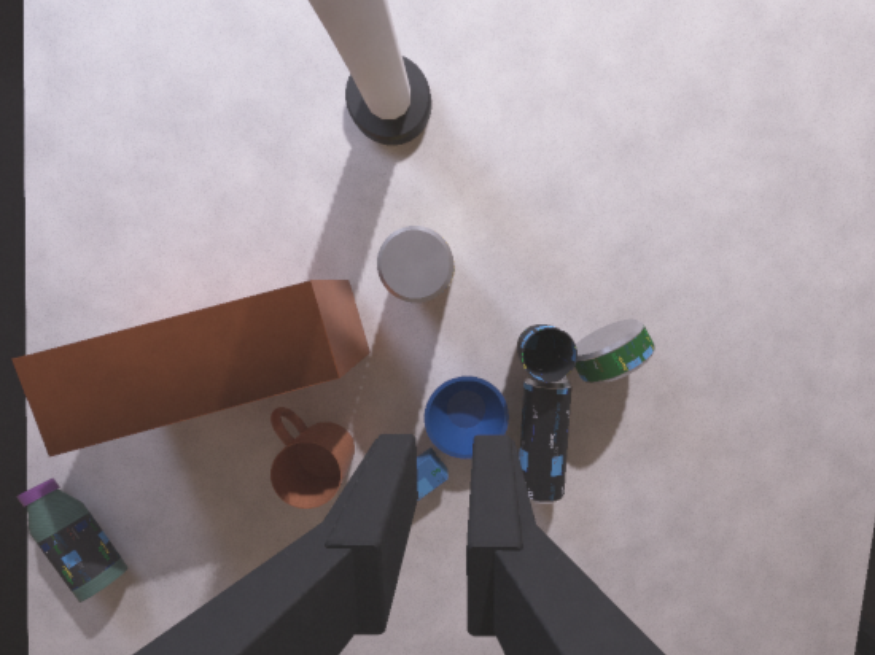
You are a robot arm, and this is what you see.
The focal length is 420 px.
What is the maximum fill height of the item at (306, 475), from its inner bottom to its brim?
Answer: ~6 centimetres
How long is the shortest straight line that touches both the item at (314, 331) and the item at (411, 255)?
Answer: ~5 centimetres
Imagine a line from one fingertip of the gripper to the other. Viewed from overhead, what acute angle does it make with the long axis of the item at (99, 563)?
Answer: ~61 degrees
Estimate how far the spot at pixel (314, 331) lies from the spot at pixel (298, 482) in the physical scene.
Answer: ~21 centimetres
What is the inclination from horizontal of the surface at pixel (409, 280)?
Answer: ~0 degrees
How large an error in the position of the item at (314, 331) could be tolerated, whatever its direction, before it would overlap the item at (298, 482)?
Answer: ~3 centimetres
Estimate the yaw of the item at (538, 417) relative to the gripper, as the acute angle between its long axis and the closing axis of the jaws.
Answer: ~87 degrees
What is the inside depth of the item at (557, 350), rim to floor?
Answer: ~7 centimetres
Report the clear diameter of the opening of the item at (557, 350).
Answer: ~5 centimetres
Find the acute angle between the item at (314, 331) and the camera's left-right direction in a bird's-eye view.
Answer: ~15 degrees
